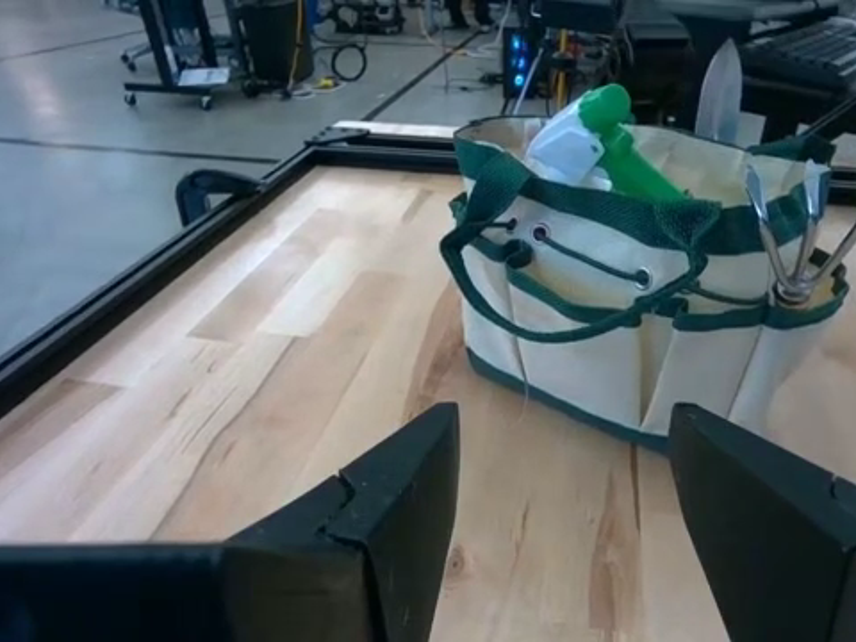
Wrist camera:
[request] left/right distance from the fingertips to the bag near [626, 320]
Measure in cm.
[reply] Right 4.0 cm
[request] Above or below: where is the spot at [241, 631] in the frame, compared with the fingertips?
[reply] Below
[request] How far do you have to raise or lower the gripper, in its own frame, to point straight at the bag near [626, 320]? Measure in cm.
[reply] Down 3.2 cm
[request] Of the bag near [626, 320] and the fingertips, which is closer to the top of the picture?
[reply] The bag near [626, 320]
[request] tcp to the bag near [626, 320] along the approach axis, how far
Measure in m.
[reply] 0.150 m
